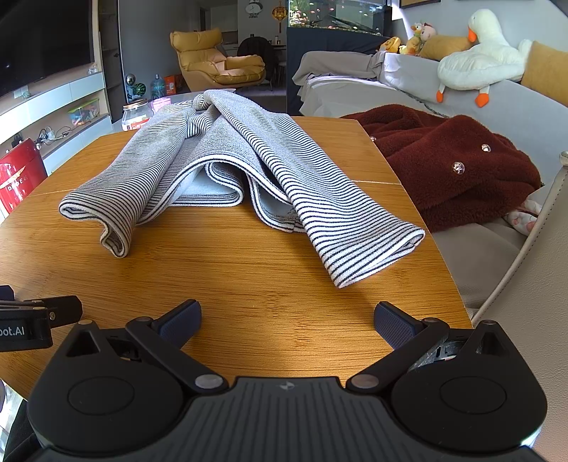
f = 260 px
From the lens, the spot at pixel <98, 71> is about 178.3 cm away.
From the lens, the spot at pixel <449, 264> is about 27.8 cm away.
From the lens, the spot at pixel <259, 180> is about 17.5 cm away.
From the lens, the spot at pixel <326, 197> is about 19.2 cm away.
